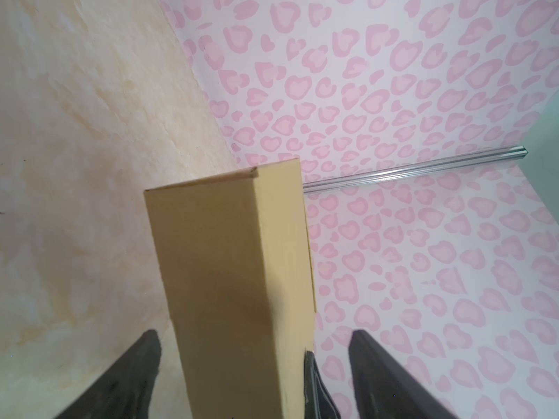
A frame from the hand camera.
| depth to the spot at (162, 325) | 325 millimeters |
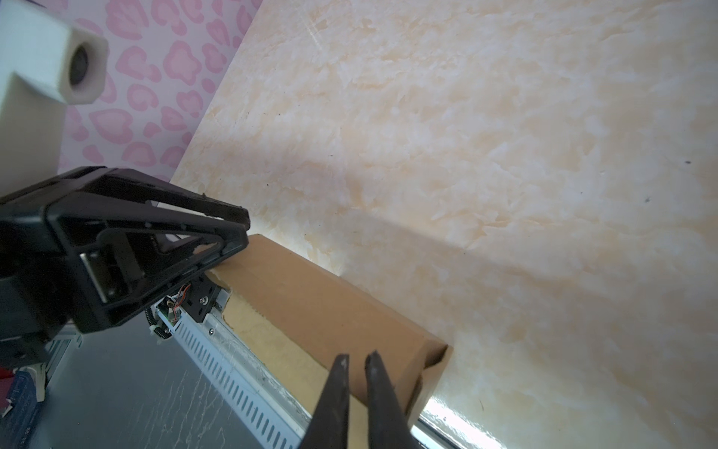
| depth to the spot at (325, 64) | 471 millimeters |
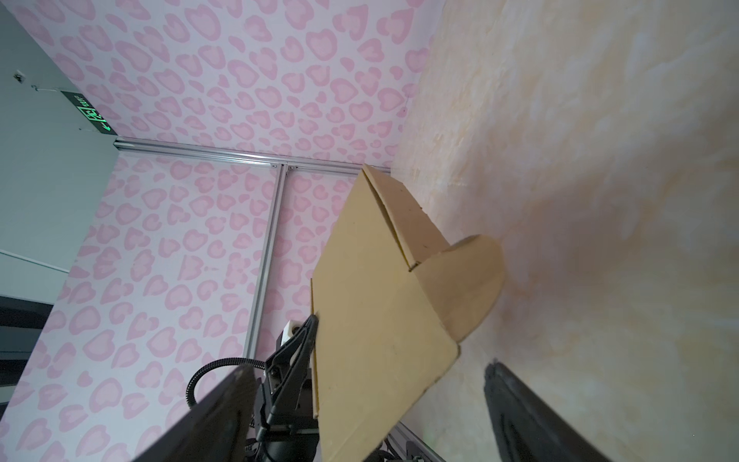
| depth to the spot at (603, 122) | 176 millimeters |
